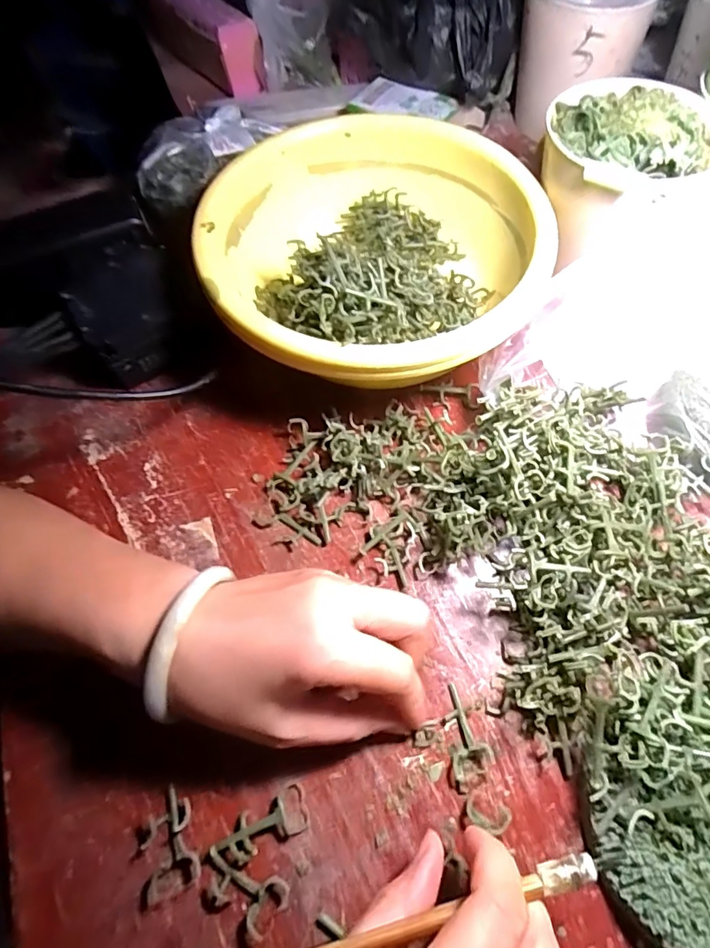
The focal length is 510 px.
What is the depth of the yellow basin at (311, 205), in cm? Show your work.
Opposite edges: (190, 244), (558, 244)
True span ≈ 26.2 cm
Span in the image = 558 - 190 = 368 px
Distance from the camera = focal length · true span / span in the image = 510 · 26.2 / 368 = 36.3 cm
